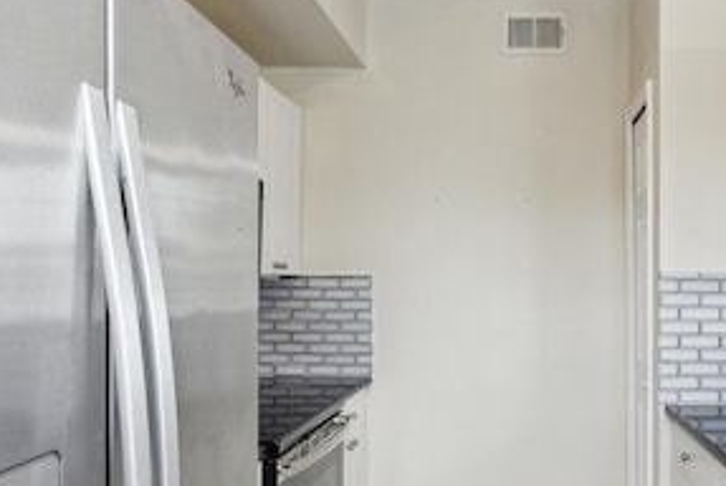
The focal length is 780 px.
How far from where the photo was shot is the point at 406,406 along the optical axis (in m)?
3.58

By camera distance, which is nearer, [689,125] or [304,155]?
[689,125]

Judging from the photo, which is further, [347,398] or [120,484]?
[347,398]

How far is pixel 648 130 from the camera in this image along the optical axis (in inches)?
111

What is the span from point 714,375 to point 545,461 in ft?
3.50

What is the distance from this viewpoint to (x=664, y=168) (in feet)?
8.79

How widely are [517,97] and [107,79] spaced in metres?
2.83

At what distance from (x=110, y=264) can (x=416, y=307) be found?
111 inches

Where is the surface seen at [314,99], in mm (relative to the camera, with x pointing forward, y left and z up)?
(3734, 193, 651)

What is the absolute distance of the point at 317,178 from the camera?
370cm

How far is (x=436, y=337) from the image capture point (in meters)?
3.57

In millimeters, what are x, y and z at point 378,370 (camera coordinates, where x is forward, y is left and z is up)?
(3615, -86, -592)

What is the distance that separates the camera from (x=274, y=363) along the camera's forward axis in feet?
12.1

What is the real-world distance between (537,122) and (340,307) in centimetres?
124

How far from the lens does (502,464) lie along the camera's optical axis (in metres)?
3.48

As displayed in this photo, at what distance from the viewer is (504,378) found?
138 inches

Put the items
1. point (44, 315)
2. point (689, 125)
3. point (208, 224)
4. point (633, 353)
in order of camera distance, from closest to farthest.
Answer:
point (44, 315)
point (208, 224)
point (689, 125)
point (633, 353)

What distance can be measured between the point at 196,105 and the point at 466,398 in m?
2.65

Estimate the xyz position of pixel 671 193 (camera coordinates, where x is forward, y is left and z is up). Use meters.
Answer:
(2.67, -1.12, 0.18)

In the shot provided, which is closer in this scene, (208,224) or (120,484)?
(120,484)

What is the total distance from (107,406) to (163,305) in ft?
0.40

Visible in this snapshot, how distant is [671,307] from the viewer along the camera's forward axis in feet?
8.69

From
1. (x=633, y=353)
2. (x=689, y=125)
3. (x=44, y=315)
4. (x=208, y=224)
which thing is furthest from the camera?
(x=633, y=353)
